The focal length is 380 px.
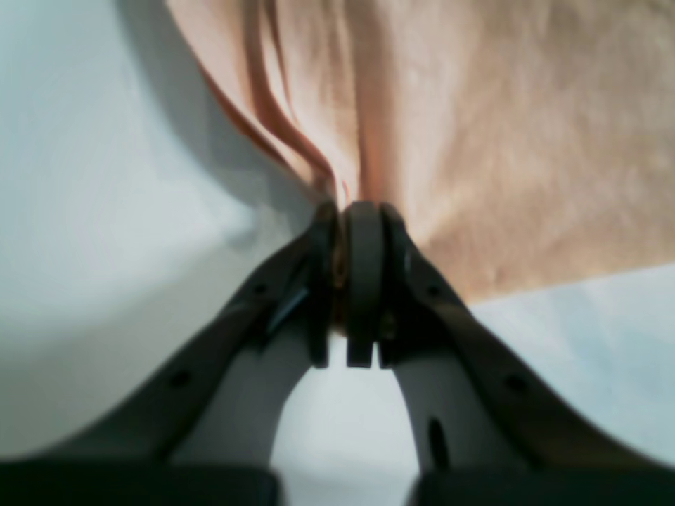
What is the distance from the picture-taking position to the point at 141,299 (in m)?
0.125

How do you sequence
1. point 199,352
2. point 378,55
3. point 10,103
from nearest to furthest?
point 199,352 < point 378,55 < point 10,103

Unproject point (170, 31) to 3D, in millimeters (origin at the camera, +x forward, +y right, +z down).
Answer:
(122, -53, -70)

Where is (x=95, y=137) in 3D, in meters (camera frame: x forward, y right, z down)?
(0.126, -0.078, -0.038)

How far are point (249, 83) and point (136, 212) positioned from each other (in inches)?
2.15

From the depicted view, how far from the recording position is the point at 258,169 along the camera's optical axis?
0.390 ft

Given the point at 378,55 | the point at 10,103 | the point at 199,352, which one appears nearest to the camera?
the point at 199,352

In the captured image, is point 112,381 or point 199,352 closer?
point 199,352

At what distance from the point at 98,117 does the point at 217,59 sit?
45 millimetres

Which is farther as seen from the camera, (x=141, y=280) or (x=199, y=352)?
(x=141, y=280)

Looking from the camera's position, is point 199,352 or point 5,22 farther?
point 5,22

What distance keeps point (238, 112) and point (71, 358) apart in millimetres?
98

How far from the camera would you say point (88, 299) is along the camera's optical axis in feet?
0.419

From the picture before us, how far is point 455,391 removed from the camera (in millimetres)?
67

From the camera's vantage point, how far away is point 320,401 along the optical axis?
0.118 meters

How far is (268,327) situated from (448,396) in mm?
38

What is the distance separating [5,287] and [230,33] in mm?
113

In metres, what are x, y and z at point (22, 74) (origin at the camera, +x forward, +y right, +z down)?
(0.130, -0.105, -0.060)

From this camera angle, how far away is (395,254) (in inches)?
3.67

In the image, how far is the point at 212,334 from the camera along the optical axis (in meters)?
0.072

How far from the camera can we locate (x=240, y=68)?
0.379ft

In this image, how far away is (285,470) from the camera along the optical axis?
0.119 m
